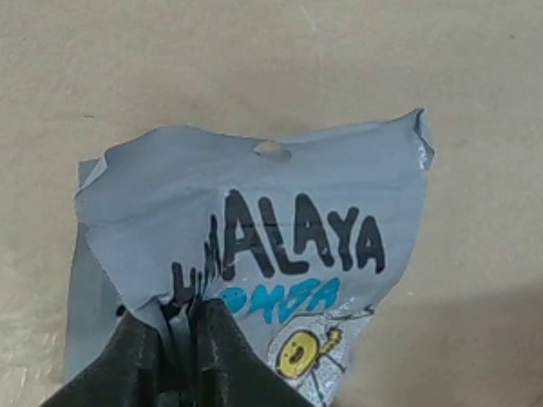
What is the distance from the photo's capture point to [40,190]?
0.692ft

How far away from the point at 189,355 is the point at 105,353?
23 mm

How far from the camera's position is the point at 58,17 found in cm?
20.4

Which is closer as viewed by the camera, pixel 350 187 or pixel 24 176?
pixel 350 187

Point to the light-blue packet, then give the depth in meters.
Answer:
(265,250), 0.148 meters

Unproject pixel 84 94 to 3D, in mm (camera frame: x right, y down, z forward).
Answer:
(-56, -33, 210)

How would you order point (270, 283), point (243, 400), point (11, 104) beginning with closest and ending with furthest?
point (243, 400)
point (270, 283)
point (11, 104)

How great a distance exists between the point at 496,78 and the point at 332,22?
0.199ft

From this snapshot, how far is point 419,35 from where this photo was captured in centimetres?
23.7

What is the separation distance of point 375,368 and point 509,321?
2.08 inches

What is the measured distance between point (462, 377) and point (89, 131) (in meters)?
0.16

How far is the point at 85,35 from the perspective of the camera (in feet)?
0.68

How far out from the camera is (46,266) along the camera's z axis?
215 millimetres

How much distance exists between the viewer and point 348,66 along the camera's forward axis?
0.761 ft

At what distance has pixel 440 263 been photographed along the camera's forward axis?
0.833 ft

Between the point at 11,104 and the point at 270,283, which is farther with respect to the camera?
the point at 11,104

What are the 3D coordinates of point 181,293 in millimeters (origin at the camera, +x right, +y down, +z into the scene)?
(-17, 17, 133)

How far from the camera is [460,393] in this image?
0.27 metres
